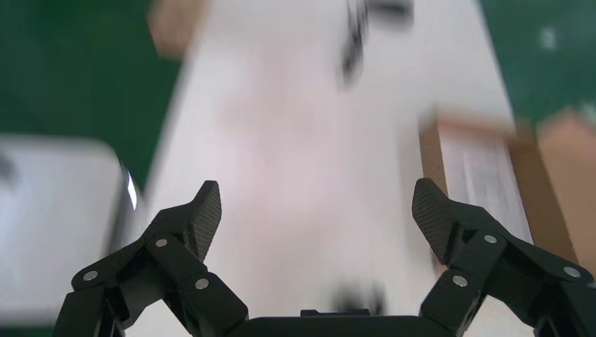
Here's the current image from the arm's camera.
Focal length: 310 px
From the camera's viewpoint, the closer of point x=377, y=142 and point x=402, y=53 is point x=377, y=142.
As far as I can tell, point x=355, y=248 is 0.397 m from the camera.
The picture puts point x=502, y=110 at a depth of 0.583 m.
Looking at point x=244, y=20 and point x=210, y=164, the camera sits closer to point x=210, y=164.
The distance from the camera to point x=290, y=123 is 0.452 m.
